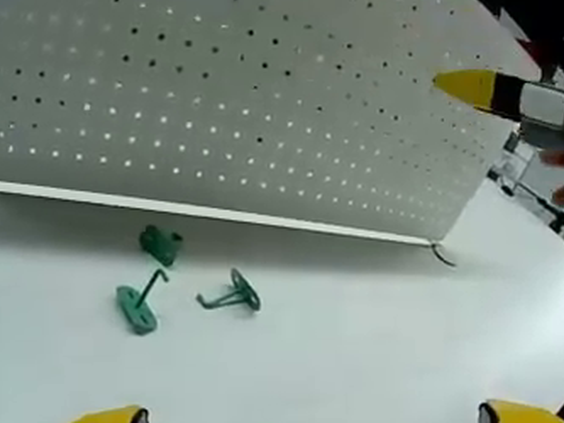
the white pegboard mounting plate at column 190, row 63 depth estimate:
12.0 in.
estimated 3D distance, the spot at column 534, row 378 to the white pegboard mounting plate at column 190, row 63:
21.8 in.
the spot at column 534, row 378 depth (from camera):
13.9 in.
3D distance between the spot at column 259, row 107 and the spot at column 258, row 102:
0.2 in.
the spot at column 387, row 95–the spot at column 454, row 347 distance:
12.0 in.
